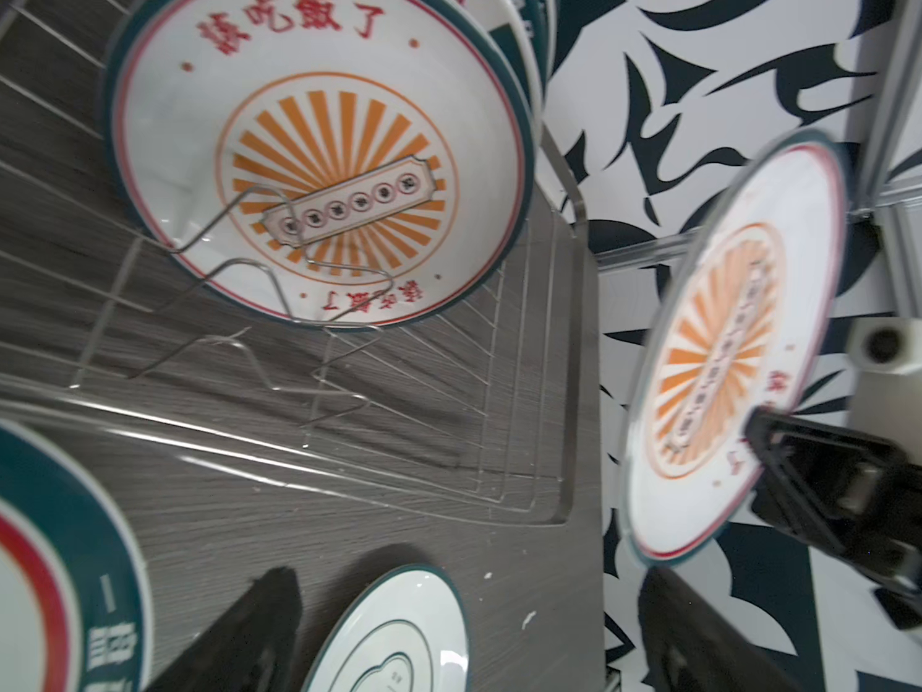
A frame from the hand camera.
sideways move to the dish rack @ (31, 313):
18 cm left
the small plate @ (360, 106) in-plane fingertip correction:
4 cm left and 10 cm up
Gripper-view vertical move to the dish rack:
up
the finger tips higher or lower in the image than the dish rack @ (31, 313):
lower
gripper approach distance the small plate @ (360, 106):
14 cm
